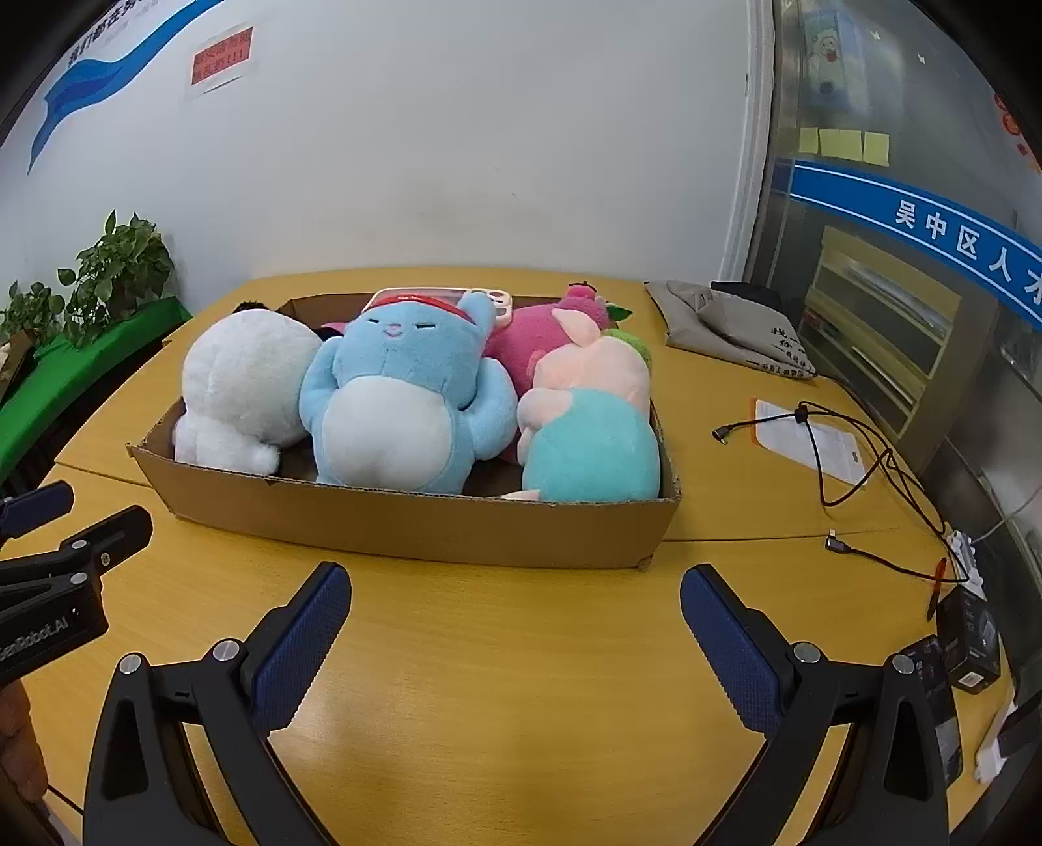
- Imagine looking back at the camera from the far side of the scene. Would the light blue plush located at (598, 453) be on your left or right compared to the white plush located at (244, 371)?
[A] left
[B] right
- [A]
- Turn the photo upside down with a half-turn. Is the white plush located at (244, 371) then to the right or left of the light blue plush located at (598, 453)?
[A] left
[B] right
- [B]
